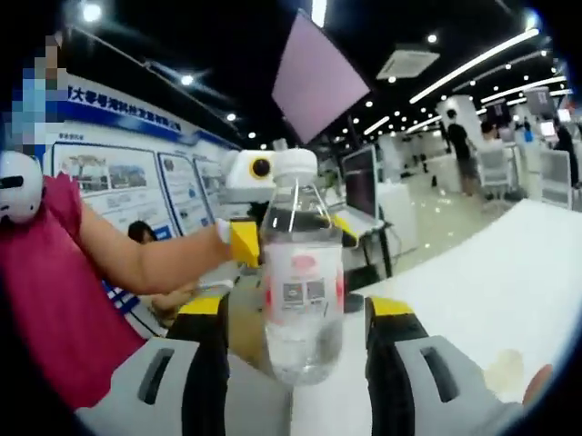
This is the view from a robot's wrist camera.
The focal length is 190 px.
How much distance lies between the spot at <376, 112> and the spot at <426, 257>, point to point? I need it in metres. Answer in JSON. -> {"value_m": 4.408}
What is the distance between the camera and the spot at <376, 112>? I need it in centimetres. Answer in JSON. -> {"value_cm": 448.3}
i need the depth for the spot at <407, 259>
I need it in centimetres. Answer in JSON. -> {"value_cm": 183.0}
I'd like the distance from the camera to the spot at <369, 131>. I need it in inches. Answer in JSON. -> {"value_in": 185.9}
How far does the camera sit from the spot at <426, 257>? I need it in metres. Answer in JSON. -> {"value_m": 1.698}
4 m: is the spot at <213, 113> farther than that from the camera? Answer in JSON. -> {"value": false}
